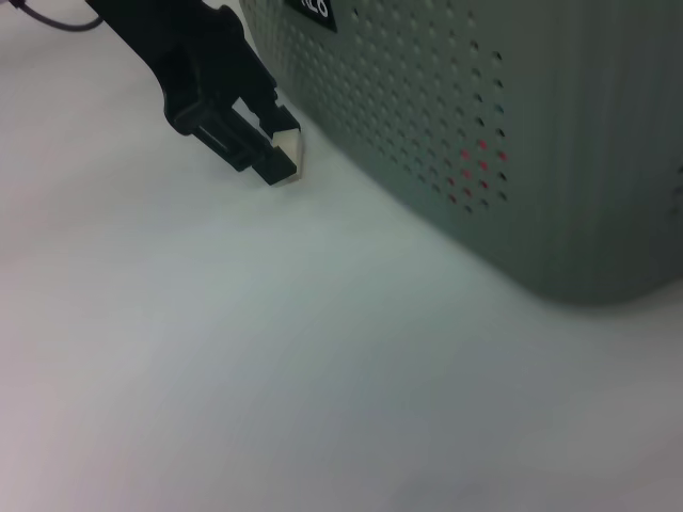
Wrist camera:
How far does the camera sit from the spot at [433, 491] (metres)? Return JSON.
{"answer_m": 0.246}
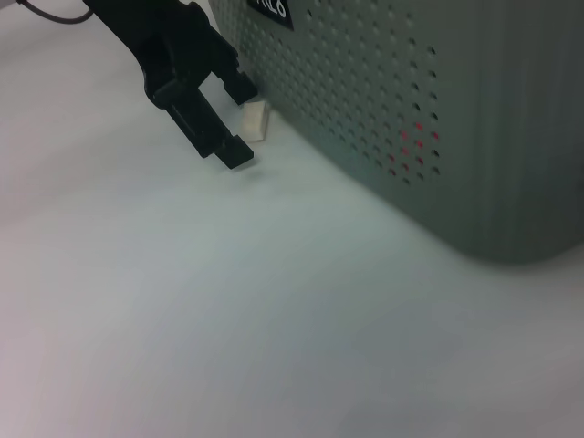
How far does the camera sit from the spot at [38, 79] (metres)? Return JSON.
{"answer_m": 0.518}
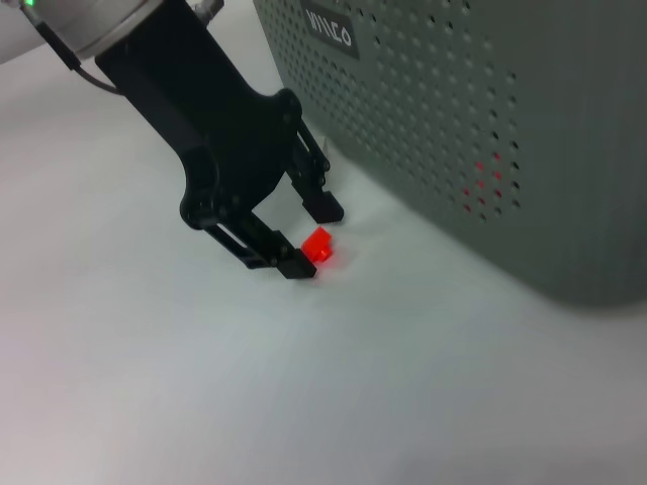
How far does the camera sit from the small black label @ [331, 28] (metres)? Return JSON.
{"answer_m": 0.314}
